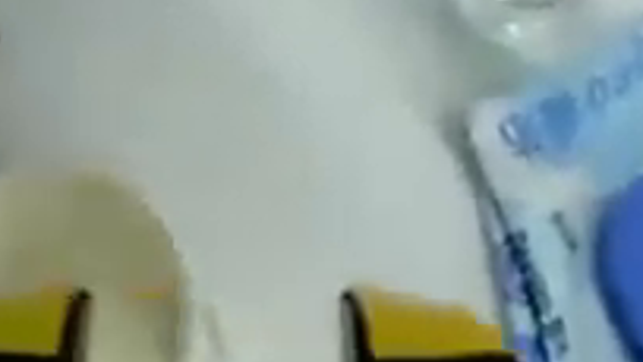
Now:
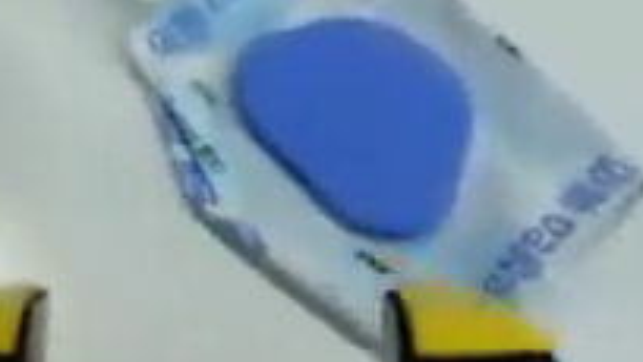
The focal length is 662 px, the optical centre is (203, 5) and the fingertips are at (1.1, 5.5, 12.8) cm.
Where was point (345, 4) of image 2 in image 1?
out of view
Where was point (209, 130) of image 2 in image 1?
[563, 295]
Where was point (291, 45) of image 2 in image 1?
out of view
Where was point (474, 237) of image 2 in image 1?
out of view
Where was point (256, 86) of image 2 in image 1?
[626, 242]
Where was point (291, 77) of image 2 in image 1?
out of view
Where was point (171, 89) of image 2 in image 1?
[526, 220]
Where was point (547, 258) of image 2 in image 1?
out of view
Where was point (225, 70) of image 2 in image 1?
[594, 208]
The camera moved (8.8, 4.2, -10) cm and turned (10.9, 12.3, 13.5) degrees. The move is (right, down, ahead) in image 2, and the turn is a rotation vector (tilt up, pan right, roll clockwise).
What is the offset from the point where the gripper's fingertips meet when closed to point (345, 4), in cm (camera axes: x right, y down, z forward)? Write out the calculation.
Match in image 1: out of view, so can't triangulate
Estimated depth ~ 28.4 cm
Right of the camera = (x - centre x) * depth / focal length = (345 - 203) * 28.4 / 662 = 6.1 cm
Down from the camera = (y - centre y) * depth / focal length = (4 - 5) * 28.4 / 662 = 0.0 cm
Offset = (right, down, depth) - fingertips = (6.1, 0.0, 28.4) - (1.1, 5.5, 12.8) = (5.0, -5.5, 15.6) cm
Between the fingers? no
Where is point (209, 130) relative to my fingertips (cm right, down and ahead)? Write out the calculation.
Match in image 1: (563, 295)
Lens distortion: too large to triangulate
Estimated depth ~ 26.2 cm
Right of the camera = (x - centre x) * depth / focal length = (209 - 203) * 26.2 / 662 = 0.2 cm
Down from the camera = (y - centre y) * depth / focal length = (130 - 5) * 26.2 / 662 = 4.9 cm
Offset = (right, down, depth) - fingertips = (0.2, 4.9, 26.2) - (1.1, 5.5, 12.8) = (-0.9, -0.6, 13.4) cm
Between the fingers? no
